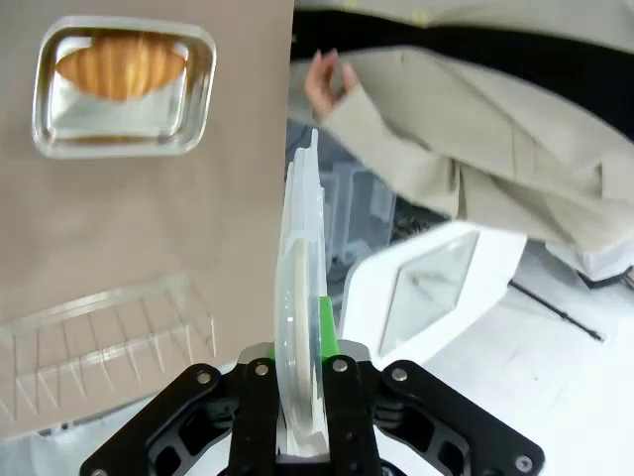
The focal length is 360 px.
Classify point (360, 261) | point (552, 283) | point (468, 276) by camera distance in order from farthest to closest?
point (552, 283) > point (468, 276) > point (360, 261)

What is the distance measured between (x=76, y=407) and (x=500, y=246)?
1.31m

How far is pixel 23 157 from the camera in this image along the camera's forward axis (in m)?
0.28

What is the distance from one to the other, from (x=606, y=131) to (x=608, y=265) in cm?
245.8

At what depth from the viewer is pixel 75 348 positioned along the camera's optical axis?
39.6 cm

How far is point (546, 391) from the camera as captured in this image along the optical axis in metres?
1.57

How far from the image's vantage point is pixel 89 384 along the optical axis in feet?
1.40

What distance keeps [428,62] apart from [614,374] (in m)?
2.29

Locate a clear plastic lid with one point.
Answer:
(302, 298)

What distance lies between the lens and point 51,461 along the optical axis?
1096 mm

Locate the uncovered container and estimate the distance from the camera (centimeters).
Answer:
[124, 83], 28.4 centimeters

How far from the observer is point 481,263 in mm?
1152

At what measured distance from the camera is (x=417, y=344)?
3.599ft

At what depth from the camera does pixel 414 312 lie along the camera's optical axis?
38.90 inches

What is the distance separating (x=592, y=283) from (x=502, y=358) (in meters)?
1.08

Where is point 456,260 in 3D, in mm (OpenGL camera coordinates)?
(399, -47, -1013)

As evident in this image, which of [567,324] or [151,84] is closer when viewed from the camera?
[151,84]

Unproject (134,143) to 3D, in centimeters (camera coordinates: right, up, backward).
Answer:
(-20.8, 11.2, -35.4)

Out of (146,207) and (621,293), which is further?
(621,293)
